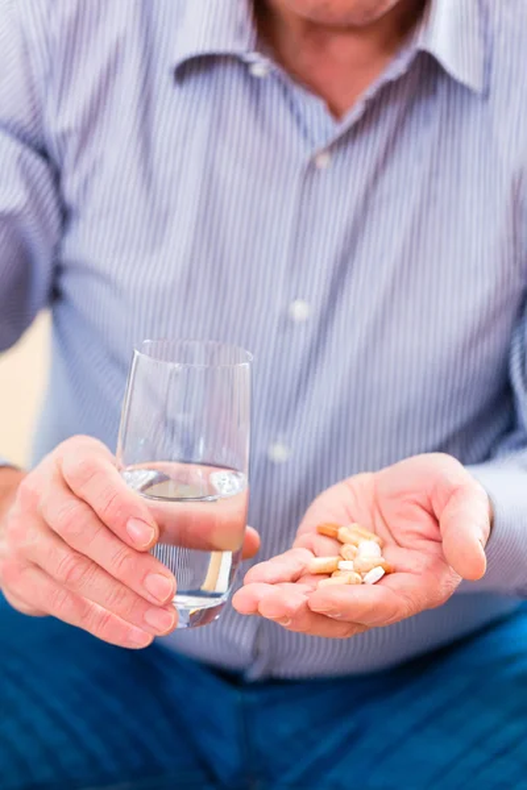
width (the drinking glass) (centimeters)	6
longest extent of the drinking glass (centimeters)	14
